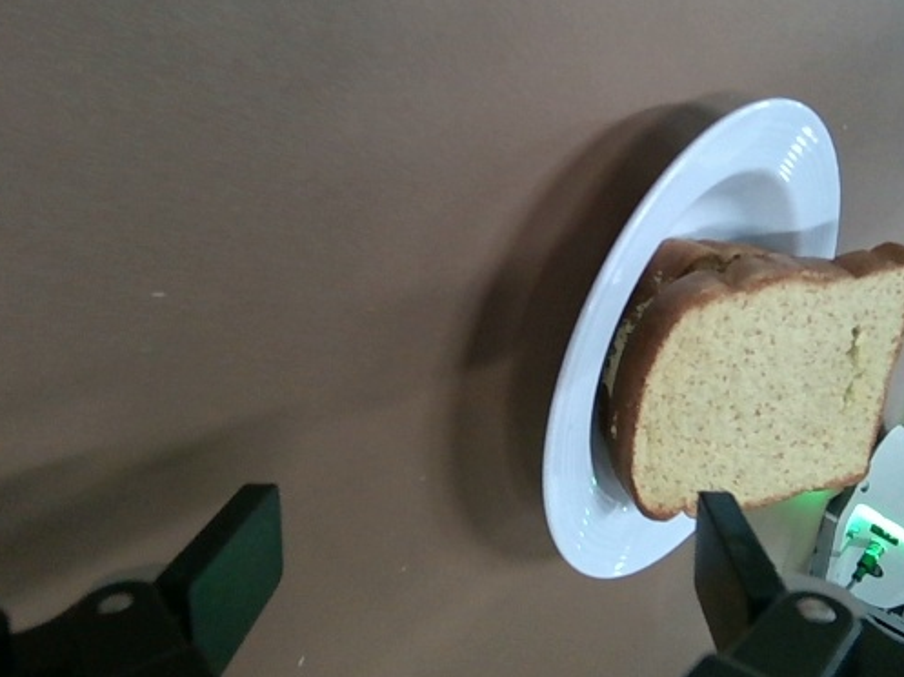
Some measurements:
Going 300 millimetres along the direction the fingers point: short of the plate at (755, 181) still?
Nope
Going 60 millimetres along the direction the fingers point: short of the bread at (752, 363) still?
Yep
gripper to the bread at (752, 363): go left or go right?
Right
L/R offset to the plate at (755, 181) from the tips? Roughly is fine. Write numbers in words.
Right one hundred six millimetres
